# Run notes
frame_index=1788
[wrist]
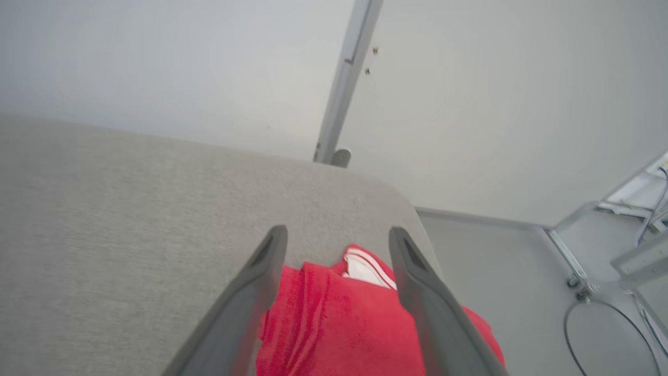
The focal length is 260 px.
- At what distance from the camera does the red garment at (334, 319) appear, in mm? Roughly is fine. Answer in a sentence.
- That's 198 mm.
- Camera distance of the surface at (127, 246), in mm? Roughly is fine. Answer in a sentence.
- Its depth is about 218 mm.
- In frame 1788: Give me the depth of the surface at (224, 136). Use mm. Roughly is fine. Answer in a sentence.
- Its depth is about 505 mm.
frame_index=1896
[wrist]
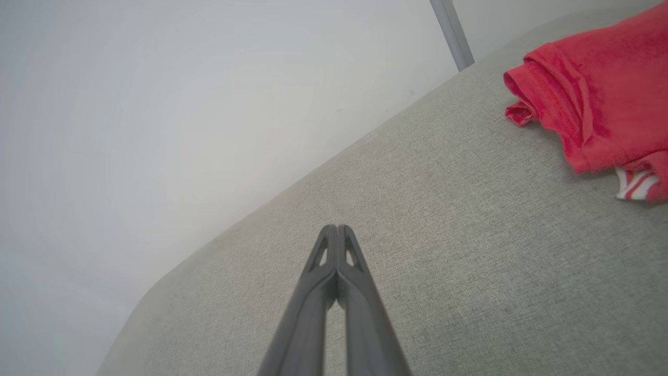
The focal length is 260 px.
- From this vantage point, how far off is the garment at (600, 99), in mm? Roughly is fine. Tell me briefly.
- Looks like 171 mm.
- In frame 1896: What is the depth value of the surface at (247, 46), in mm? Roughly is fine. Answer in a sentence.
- It's about 497 mm away.
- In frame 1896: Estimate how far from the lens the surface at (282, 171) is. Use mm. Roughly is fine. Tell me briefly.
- About 637 mm from the camera.
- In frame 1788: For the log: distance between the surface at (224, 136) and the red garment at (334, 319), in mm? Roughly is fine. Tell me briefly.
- Roughly 425 mm in a straight line.
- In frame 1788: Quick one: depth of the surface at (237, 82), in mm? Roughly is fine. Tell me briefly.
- Roughly 441 mm from the viewpoint.
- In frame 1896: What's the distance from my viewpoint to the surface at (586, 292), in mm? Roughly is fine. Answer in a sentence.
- It's roughly 128 mm from the lens.
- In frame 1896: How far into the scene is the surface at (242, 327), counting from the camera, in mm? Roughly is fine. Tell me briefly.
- Somewhere near 275 mm.
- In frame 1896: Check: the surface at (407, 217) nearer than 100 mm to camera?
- nope
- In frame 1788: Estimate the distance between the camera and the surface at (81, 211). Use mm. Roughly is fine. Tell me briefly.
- 228 mm or so.
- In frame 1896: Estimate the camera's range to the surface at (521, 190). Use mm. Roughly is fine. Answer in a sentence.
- The camera is 183 mm from the surface at (521, 190).
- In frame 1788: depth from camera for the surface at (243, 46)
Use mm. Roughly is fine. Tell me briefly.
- 403 mm, roughly.
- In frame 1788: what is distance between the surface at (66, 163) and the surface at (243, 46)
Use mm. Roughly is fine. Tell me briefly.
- Roughly 281 mm.
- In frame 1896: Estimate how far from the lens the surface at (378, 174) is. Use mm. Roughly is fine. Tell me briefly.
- Around 301 mm.
